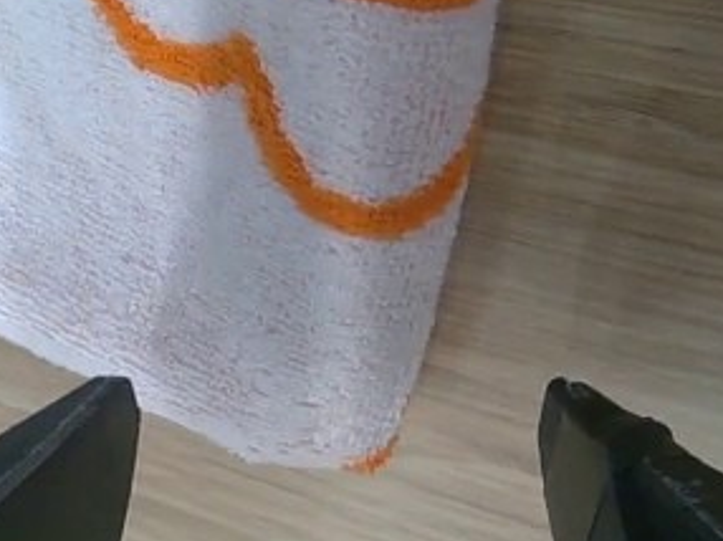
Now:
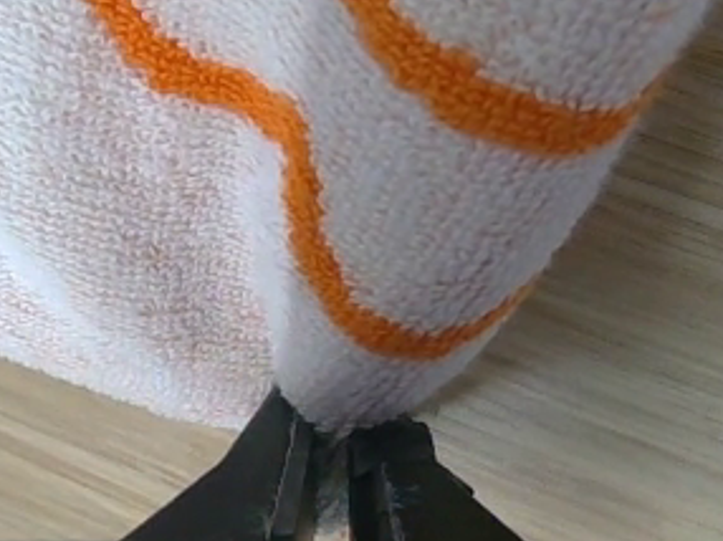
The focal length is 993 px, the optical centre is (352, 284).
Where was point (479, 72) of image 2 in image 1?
moved
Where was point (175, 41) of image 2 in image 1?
moved
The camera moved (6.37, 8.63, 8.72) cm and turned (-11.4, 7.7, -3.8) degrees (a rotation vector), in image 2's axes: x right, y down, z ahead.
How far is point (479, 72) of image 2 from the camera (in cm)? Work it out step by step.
Match in image 1: it moved, so can't triangulate
Depth by eye ~ 10.4 cm
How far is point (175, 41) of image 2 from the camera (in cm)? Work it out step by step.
Match in image 1: it moved, so can't triangulate
Depth by eye ~ 11.1 cm
